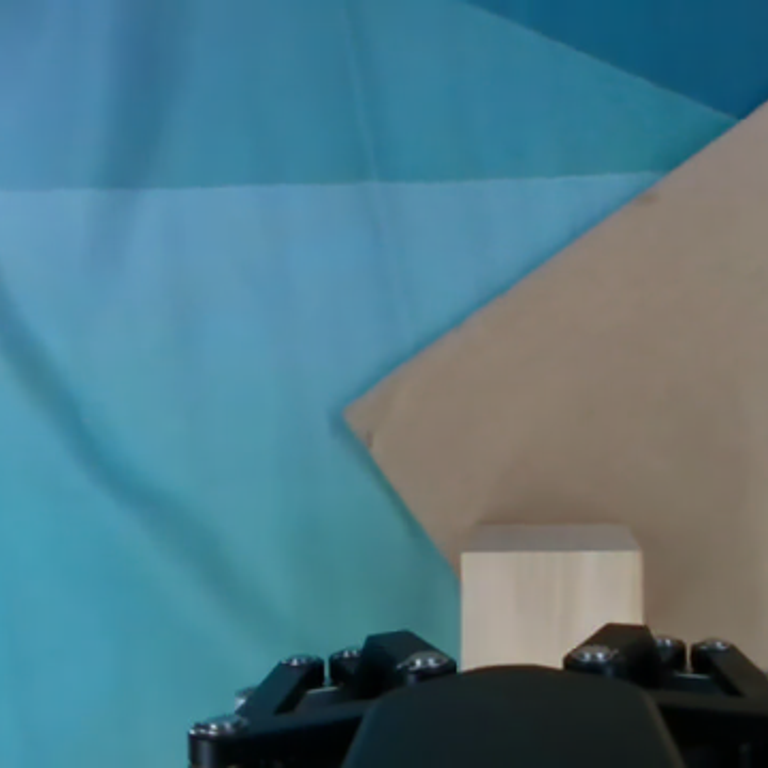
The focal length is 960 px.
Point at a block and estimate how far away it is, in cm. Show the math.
Location: (547, 574)
Opposite edges: (461, 597), (640, 593)
Size in pixels = √((640 - 461)² + (597 - 593)²) = 179 px
Real size ≈ 5.8 cm
Depth = focal length · real size / size in pixels = 960 · 5.8 / 179 = 31.1 cm
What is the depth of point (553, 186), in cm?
37.7
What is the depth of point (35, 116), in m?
0.372
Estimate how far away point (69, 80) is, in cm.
37.2
